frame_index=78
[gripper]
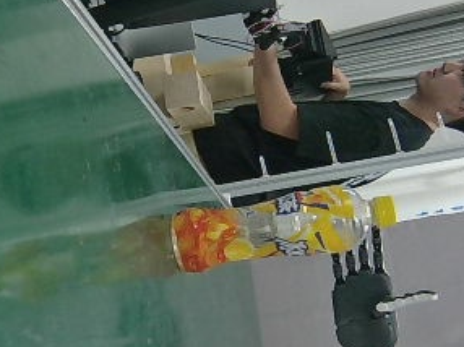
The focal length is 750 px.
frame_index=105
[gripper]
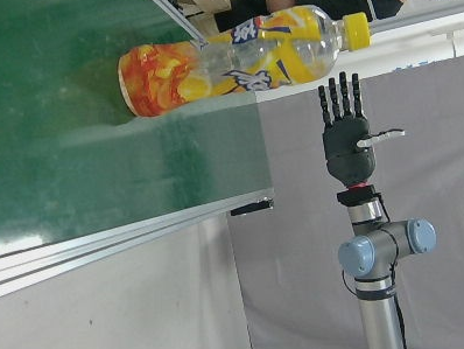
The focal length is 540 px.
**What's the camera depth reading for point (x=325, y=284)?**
5.4 feet

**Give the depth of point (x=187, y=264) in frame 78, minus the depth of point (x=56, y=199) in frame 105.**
1.5 feet

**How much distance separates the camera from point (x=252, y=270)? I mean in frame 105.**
5.5 feet

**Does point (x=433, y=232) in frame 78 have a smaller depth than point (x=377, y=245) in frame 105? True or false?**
false

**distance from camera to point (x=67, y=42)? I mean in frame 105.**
1.2 feet

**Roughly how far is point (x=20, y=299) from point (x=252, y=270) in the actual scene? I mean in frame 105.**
3.7 feet

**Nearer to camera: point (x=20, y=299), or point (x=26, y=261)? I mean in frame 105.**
point (x=26, y=261)

